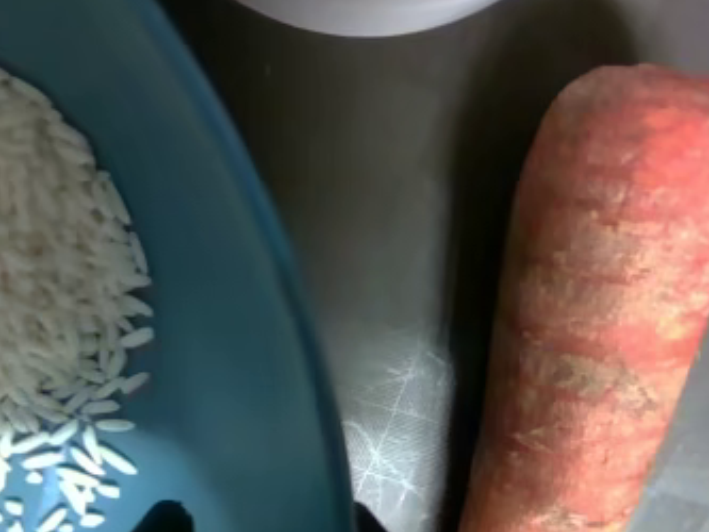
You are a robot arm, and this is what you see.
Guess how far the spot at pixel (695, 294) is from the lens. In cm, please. Roughly 9.0 cm from the viewpoint.
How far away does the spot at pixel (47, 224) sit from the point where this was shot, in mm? Looks like 105 mm.
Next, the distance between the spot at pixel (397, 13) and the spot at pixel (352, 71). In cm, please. Just about 1.2 cm.
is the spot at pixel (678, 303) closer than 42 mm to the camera No.
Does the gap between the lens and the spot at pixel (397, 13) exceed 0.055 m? Yes.
